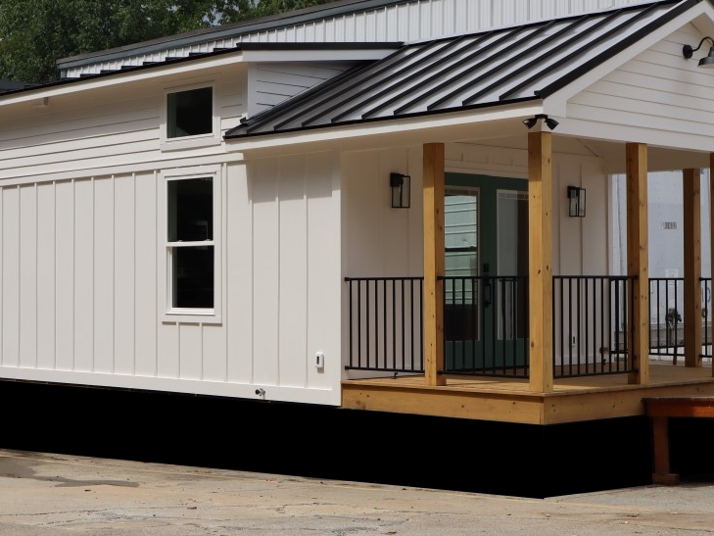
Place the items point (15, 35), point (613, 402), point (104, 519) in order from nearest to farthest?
point (104, 519) → point (613, 402) → point (15, 35)

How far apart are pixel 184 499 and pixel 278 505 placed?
893 millimetres

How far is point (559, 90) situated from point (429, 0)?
12195 millimetres

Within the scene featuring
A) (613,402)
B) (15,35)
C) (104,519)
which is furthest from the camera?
(15,35)

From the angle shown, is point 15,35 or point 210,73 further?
point 15,35

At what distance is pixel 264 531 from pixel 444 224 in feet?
13.6

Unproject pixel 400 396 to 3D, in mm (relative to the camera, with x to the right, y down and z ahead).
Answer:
(382, 1141, 11921)

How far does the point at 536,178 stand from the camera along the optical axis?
36.1 ft

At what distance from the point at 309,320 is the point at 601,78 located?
350 cm

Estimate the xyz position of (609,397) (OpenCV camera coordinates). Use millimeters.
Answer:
(2168, 1110, 11569)

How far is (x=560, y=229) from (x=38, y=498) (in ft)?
22.4

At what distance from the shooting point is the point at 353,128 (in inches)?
465

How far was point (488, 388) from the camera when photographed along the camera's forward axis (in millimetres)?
11422

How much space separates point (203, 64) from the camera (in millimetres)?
13344

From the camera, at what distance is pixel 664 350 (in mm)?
19474

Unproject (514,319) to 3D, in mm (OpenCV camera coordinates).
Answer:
(1597, 526, 13616)

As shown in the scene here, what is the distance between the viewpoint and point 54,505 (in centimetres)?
1052

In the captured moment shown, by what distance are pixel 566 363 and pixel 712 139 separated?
298cm

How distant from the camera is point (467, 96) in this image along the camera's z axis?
11364 millimetres

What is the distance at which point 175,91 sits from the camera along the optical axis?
14.0 meters

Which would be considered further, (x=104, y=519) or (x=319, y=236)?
(x=319, y=236)

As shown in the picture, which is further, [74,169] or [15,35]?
[15,35]

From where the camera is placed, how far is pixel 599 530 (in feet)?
29.7
